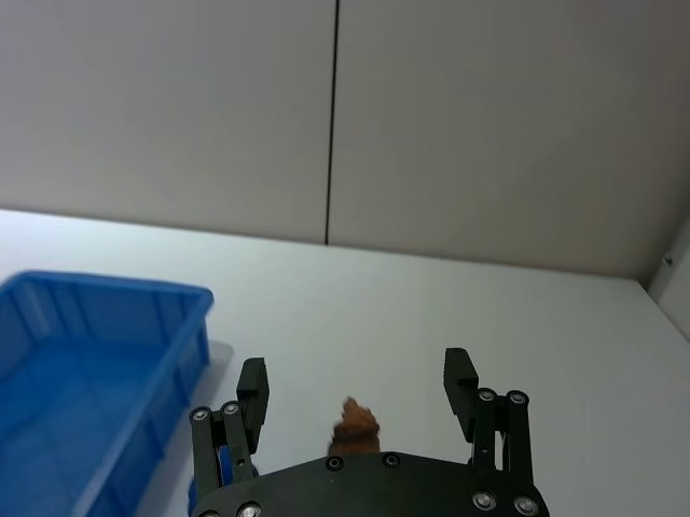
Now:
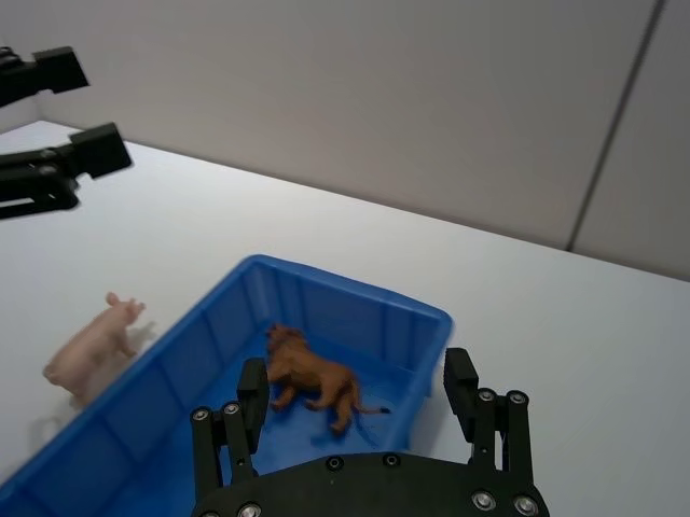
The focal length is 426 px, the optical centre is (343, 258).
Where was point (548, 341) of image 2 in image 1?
[306, 309]
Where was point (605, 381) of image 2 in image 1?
[346, 327]
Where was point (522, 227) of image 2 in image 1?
[288, 231]
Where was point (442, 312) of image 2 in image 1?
[203, 288]
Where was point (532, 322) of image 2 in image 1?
[294, 297]
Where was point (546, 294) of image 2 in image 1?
[306, 276]
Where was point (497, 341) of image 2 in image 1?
[267, 316]
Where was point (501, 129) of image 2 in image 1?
[254, 152]
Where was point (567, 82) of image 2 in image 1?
[291, 113]
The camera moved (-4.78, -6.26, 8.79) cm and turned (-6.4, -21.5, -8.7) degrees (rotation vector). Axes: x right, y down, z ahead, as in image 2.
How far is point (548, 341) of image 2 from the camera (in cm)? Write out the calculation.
Match in image 1: (306, 309)
Lens distortion: small
With the camera's turn undone = (306, 309) rotated by (6.4, 21.5, 8.7) degrees = (465, 268)
Parallax in x = 465 - 548 = -83 px
Pixels from centre = 465 - 343 = 122 px
Depth = (focal length * move right - pixels from centre * move ahead) / parallax = (426 * (-4.78) - 122 * 8.79) / (-83) = (-2036.28 - 1072.38) / (-83) = -3108.66 / (-83) = 37.5 cm
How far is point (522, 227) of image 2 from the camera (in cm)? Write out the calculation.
Match in image 1: (288, 231)
Lens distortion: small
With the camera's turn undone = (288, 231) rotated by (6.4, 21.5, 8.7) degrees = (459, 185)
Parallax in x = 459 - 522 = -63 px
Pixels from centre = 459 - 343 = 116 px
Depth = (focal length * move right - pixels from centre * move ahead) / parallax = (426 * (-4.78) - 116 * 8.79) / (-63) = (-2036.28 - 1019.64) / (-63) = -3055.92 / (-63) = 48.5 cm
